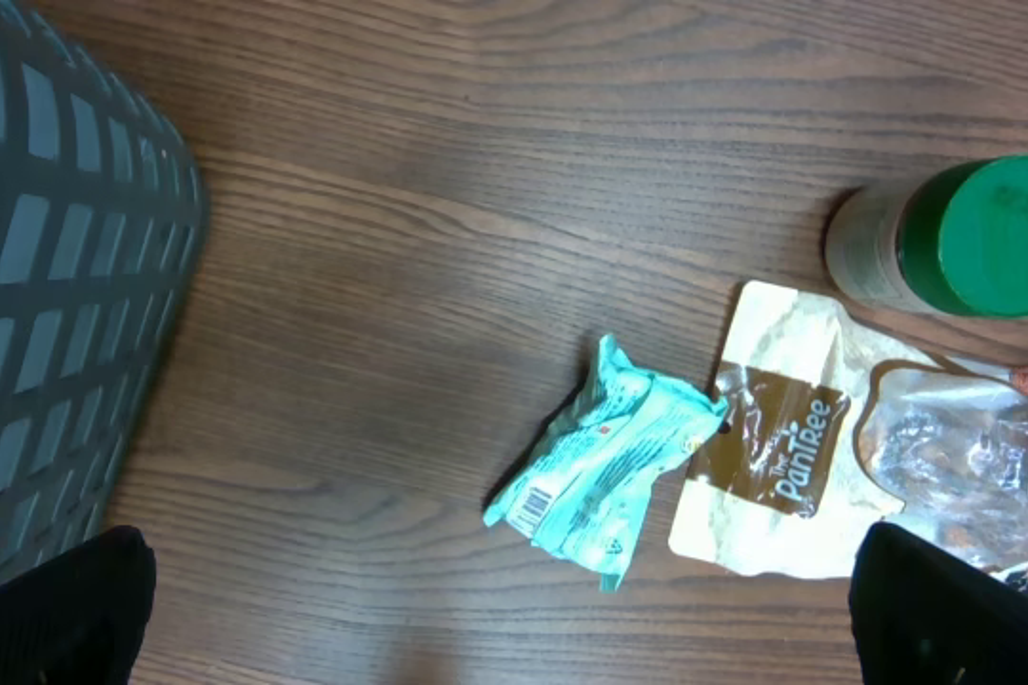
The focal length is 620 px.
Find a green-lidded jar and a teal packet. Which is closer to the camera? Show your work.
Green-lidded jar: at (960, 240), depth ≈ 24.7 cm
Teal packet: at (642, 419), depth ≈ 30.7 cm
Depths: 24.7 < 30.7
Closer to the camera: green-lidded jar
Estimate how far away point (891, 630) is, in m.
0.084
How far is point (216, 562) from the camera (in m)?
0.348
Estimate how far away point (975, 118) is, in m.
0.322
